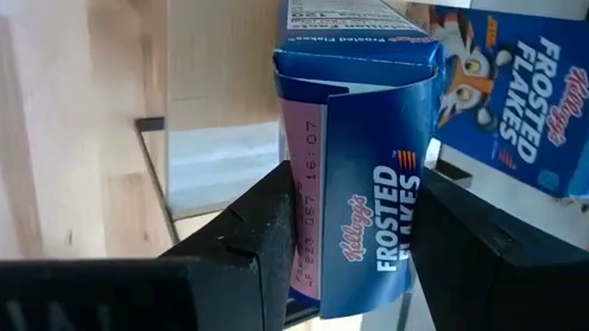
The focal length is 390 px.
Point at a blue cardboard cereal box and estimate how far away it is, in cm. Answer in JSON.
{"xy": [360, 77], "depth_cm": 7.9}
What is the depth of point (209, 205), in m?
0.21
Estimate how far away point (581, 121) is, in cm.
15.3
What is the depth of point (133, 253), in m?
0.35
